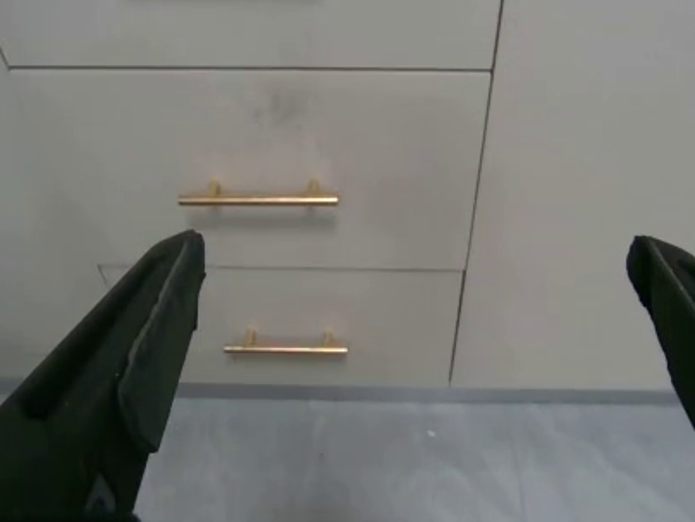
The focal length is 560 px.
Query: I want the one farther from the camera, the surface at [219, 6] or the surface at [86, 295].
Result: surface at [86, 295]
Query: Distance between the surface at [86, 295] and the surface at [523, 514] please
(in mm) Leave out the unit.
Result: 611
Query: Which of the surface at [241, 385] and the surface at [523, 514] is the camera farther from?
Result: surface at [241, 385]
Query: Quick check: how far is the surface at [301, 317] from the surface at [31, 18] in mm? Leave out the unit.
Result: 413
Query: Along the viewing direction, how far away is the surface at [301, 317] in mm? Leave out the unit.
Result: 711
